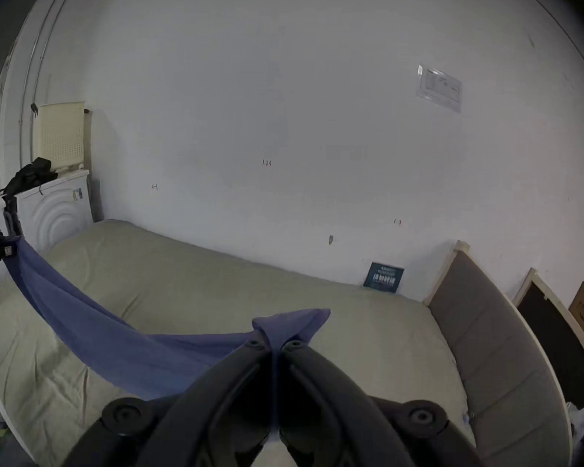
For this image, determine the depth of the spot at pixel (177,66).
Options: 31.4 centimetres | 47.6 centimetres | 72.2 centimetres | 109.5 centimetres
72.2 centimetres
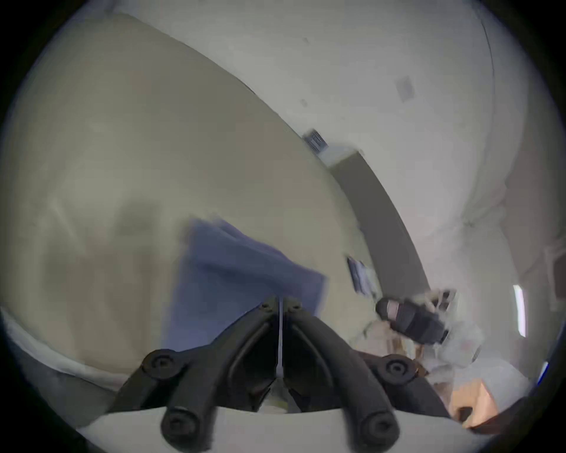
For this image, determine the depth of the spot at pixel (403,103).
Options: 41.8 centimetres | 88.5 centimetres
88.5 centimetres
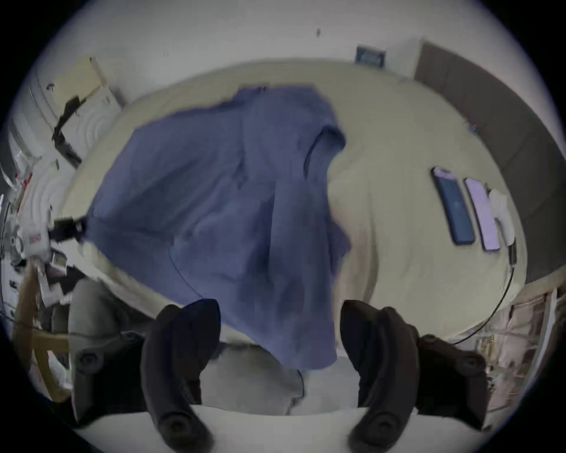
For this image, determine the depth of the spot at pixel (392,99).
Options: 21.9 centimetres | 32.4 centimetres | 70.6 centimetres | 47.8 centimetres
32.4 centimetres
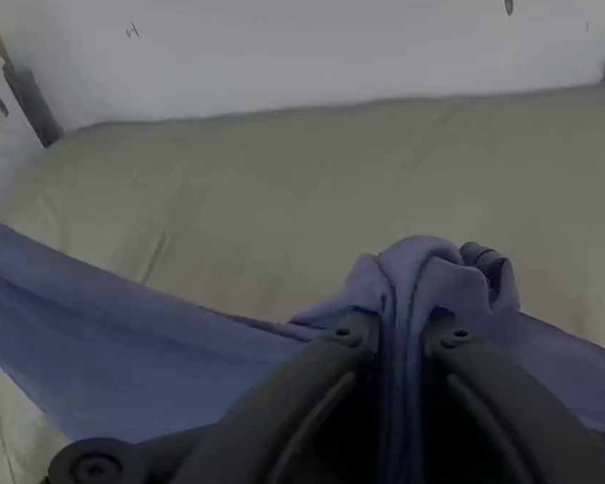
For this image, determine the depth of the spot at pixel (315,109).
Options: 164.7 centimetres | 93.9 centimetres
93.9 centimetres
